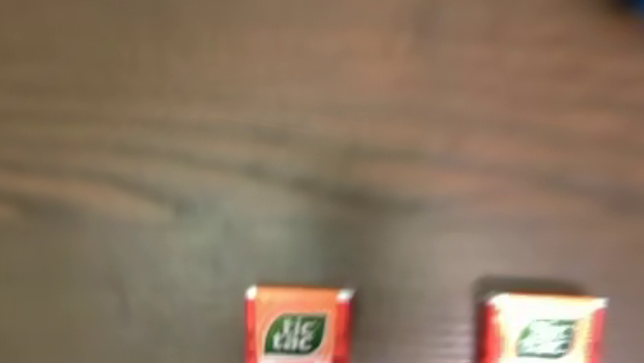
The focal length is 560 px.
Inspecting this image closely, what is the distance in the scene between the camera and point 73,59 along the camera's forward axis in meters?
0.217

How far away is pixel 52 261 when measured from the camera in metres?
0.209

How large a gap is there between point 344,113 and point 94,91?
9.6cm

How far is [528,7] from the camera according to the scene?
21.3cm

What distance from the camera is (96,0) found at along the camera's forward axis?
219 mm

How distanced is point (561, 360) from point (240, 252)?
0.386 ft

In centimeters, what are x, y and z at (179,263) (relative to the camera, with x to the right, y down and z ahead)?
(-5.3, 3.1, 20.8)

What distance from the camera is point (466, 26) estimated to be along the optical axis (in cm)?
21.3

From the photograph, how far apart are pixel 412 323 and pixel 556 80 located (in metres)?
0.103

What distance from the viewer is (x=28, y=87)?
0.710 feet

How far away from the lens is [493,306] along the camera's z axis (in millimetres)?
190

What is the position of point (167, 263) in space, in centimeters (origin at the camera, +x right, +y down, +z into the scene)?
(-5.8, 3.1, 20.8)

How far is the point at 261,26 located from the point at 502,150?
10.0cm

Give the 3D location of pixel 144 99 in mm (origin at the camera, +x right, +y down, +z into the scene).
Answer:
(-67, -31, 214)

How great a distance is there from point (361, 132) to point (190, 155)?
0.212 feet

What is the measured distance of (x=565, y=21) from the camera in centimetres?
21.2

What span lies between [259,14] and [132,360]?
0.139m

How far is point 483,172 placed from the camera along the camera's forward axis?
8.18 inches
